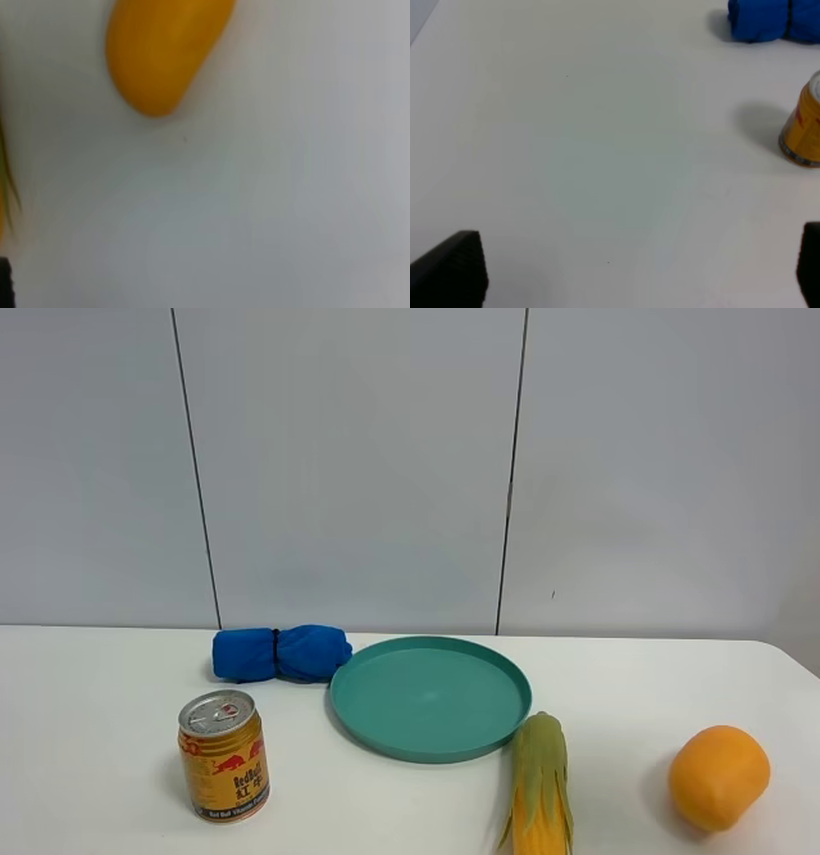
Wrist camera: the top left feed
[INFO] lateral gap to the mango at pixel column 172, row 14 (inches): 1.2 left
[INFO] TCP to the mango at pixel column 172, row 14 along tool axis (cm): 23.4
